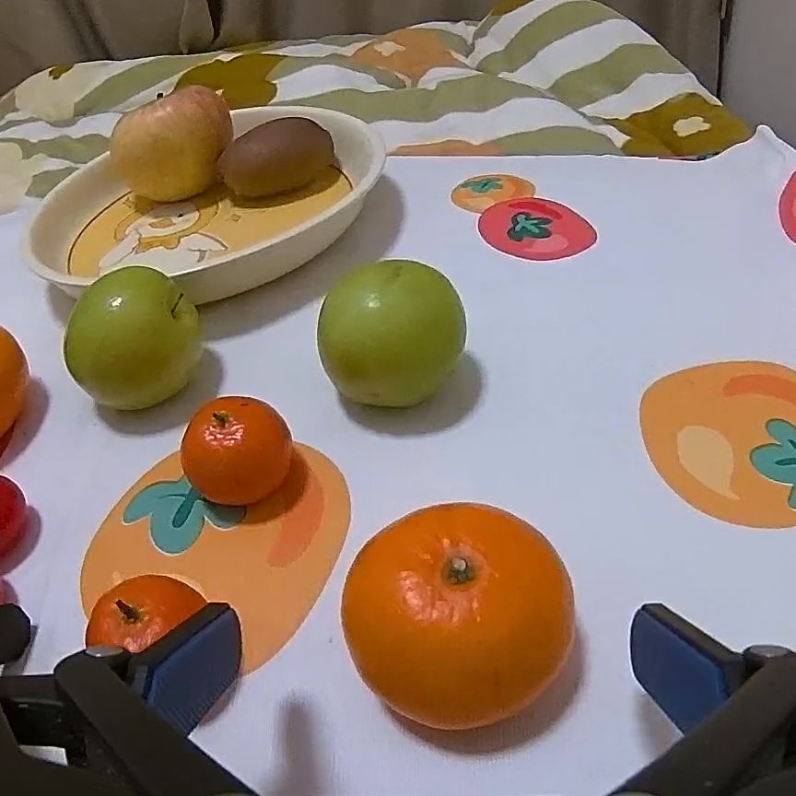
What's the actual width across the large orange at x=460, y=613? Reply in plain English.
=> A grasp on the large orange at x=460, y=613 requires a jaw opening of about 4.5 centimeters.
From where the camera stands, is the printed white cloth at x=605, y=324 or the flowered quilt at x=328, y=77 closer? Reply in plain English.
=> Measured from the camera, the closer of the printed white cloth at x=605, y=324 and the flowered quilt at x=328, y=77 is the printed white cloth.
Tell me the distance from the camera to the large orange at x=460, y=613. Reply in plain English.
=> The distance between the lens and the large orange at x=460, y=613 is 11.9 centimeters.
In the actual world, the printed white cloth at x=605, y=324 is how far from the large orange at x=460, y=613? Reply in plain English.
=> In the real scene, the printed white cloth at x=605, y=324 and the large orange at x=460, y=613 are separated by 19.4 centimeters, point to point.
